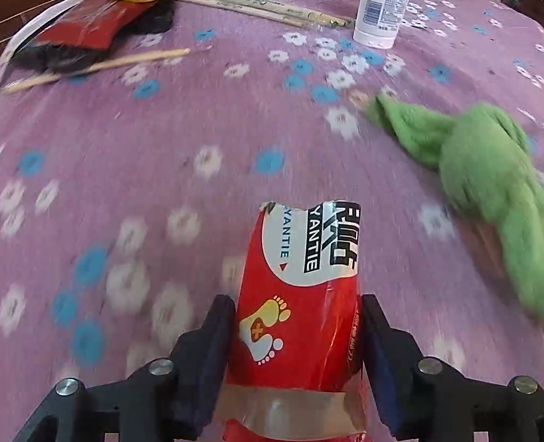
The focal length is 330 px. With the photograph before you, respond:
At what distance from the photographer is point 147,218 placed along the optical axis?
0.175 metres

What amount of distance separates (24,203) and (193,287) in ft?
0.450

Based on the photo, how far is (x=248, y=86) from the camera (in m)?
0.237

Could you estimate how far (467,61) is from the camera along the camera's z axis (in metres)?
0.293

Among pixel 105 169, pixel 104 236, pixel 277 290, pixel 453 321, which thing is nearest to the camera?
pixel 277 290

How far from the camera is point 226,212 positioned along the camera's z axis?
17.8 centimetres

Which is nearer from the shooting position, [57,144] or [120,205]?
[120,205]

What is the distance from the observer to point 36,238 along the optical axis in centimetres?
16.4

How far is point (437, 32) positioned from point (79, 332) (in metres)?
0.465

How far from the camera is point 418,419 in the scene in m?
0.059

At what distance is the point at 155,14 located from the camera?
0.274 m

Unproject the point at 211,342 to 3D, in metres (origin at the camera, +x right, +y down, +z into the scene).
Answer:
(-0.018, 0.035, 0.089)

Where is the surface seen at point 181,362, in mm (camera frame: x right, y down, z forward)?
(-25, 38, 81)

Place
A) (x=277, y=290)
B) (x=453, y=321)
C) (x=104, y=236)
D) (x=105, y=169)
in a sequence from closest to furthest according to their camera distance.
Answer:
1. (x=277, y=290)
2. (x=453, y=321)
3. (x=104, y=236)
4. (x=105, y=169)

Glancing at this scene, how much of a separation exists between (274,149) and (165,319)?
120 mm

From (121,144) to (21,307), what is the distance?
4.89 inches

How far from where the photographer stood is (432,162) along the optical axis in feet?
0.652

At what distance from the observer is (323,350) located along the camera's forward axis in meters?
0.086

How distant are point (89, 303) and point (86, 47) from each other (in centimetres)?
21.0

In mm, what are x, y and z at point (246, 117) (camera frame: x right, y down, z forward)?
(-18, -71, 218)

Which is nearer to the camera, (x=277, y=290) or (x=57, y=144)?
(x=277, y=290)

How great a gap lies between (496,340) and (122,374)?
0.192 meters

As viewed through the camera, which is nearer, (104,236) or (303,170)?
(104,236)
